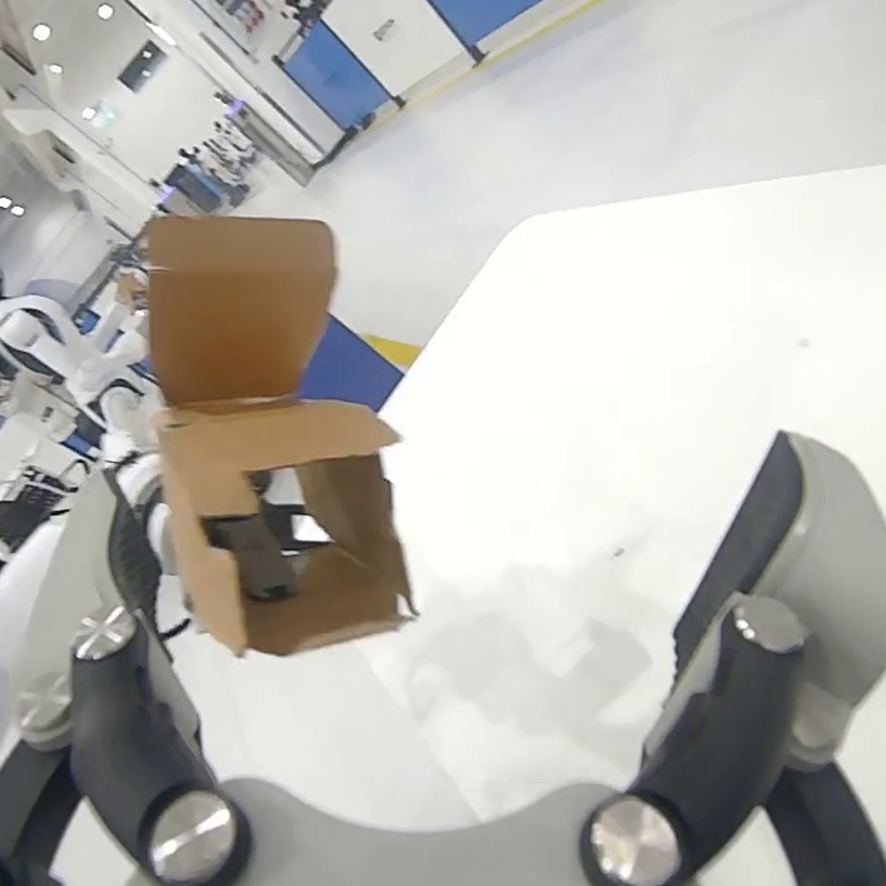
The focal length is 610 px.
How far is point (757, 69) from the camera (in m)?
1.94
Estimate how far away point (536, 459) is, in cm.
57.2
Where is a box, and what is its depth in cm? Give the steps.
Position in the image: (230, 332)
Edges: (160, 442), (381, 420)
Span in pixels = sqrt((381 - 160)^2 + (442 - 420)^2) = 222 px
Physical span ≈ 8.2 cm
Distance = focal length * physical span / span in pixels = 610 * 8.2 / 222 = 22.5 cm
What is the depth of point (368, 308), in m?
3.12
